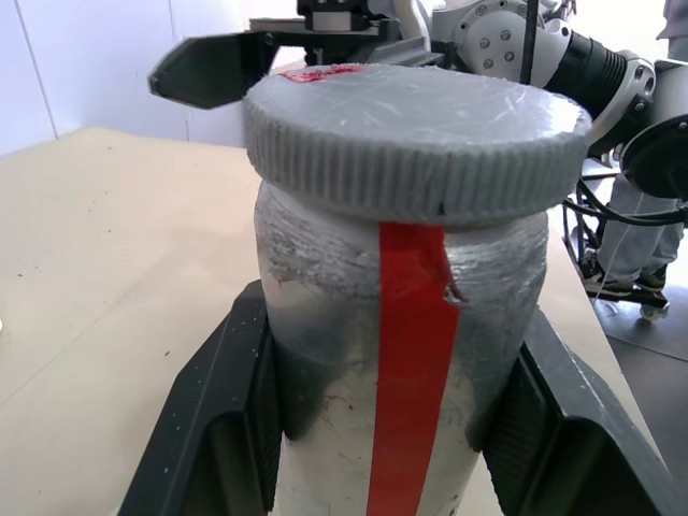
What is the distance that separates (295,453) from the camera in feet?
0.256

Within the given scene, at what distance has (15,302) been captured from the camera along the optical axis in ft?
1.010

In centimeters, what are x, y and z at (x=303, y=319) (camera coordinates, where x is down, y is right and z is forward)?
(0.9, -0.6, 6.0)

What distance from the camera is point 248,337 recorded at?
0.222 feet

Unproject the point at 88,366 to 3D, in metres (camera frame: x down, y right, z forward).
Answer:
(0.067, -0.160, 0.262)

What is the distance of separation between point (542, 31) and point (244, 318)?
0.240 metres

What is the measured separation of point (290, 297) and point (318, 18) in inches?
6.29

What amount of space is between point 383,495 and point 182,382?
0.130ft

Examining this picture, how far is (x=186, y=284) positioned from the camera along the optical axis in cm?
34.2

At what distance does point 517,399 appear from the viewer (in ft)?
0.214

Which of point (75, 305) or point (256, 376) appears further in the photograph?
point (75, 305)

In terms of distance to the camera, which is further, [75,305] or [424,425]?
[75,305]

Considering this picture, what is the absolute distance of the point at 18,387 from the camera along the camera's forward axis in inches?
9.63

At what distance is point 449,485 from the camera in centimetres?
7.6

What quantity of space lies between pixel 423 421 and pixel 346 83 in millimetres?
54

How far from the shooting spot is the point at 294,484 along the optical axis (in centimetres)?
8.4

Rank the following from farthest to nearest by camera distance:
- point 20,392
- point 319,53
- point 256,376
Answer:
point 20,392
point 319,53
point 256,376
